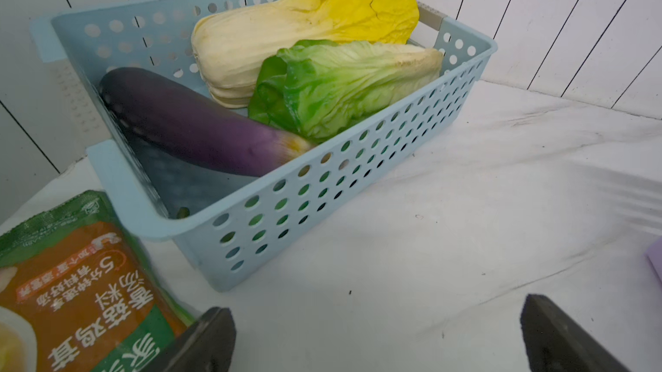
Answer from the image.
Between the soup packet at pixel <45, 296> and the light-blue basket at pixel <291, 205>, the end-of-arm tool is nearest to the light-blue basket.
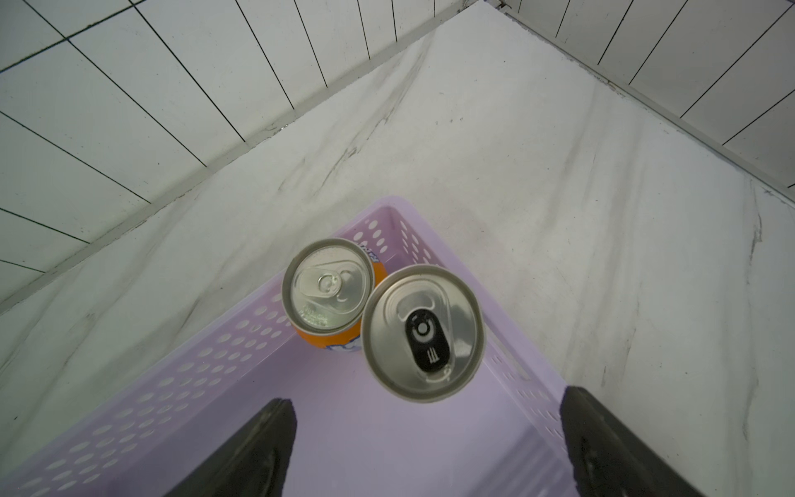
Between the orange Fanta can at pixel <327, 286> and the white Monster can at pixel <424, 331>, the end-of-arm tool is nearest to the white Monster can.
